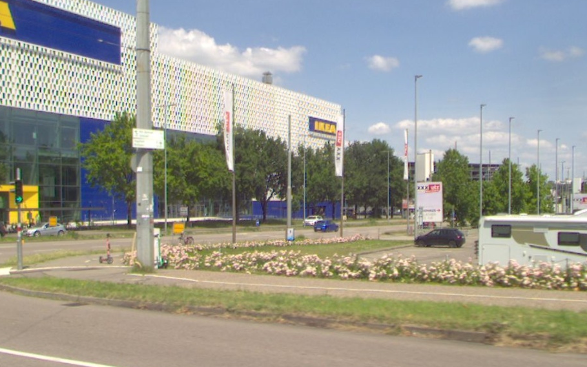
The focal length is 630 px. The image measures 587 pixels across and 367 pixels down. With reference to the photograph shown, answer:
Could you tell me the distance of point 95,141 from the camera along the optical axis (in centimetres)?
7903

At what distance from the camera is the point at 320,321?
915cm

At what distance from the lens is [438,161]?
79734 millimetres

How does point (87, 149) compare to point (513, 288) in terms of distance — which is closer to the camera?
point (513, 288)

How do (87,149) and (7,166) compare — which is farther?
(87,149)

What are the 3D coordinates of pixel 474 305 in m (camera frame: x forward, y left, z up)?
(9.35, -2.69, -1.75)

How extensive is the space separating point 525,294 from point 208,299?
576 cm

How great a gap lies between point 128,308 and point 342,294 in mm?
3901

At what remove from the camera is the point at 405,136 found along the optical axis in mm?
69440

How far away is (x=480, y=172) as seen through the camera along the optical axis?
68.9 m

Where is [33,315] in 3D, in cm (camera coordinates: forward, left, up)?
(1017, 423, -207)

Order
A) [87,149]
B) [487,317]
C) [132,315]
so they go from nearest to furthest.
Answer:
[487,317] < [132,315] < [87,149]

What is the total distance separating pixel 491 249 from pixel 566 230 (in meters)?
2.95

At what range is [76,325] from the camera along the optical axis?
9.32m

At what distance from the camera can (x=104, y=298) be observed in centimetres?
1209

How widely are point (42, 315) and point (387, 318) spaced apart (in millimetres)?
5668

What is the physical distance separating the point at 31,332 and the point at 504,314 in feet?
21.2

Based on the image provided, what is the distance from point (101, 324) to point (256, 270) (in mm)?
8061

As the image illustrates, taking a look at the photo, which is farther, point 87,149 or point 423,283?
point 87,149

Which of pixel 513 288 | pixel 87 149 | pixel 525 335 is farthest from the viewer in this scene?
pixel 87 149

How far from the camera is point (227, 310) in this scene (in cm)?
1012

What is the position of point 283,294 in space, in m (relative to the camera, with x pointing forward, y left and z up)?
(10.96, 0.18, -1.87)

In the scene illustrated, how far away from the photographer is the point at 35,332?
8.61 m
